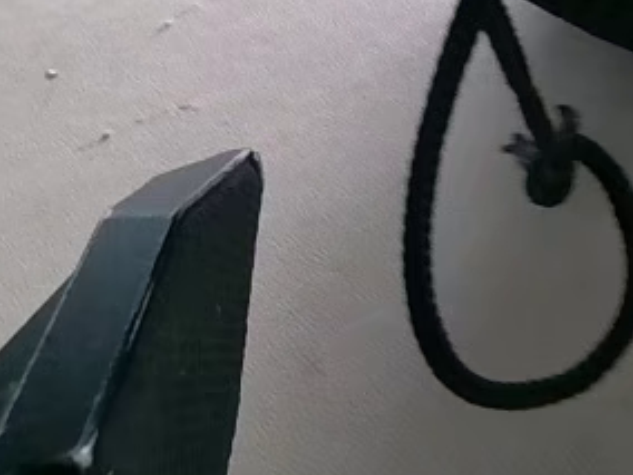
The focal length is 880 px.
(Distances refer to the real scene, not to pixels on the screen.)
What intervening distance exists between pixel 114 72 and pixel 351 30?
4.1 cm

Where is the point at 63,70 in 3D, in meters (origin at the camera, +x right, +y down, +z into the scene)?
(-0.043, -0.029, 0.154)

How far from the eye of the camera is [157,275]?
7.1cm

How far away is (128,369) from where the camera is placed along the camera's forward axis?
0.213ft

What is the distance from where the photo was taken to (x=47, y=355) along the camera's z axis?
6.7 cm

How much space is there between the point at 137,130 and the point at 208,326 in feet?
0.224

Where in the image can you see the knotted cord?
(520, 235)

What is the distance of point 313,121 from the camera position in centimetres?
13.5

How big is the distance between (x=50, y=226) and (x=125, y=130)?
2.0cm

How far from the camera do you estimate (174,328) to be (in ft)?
0.240

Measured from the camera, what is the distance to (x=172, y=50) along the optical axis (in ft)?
0.500

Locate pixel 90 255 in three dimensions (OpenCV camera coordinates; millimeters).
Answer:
(-18, 1, 75)

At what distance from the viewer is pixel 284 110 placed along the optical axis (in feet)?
0.454

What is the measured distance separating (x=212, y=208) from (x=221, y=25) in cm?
7.8

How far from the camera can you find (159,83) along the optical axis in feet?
0.485
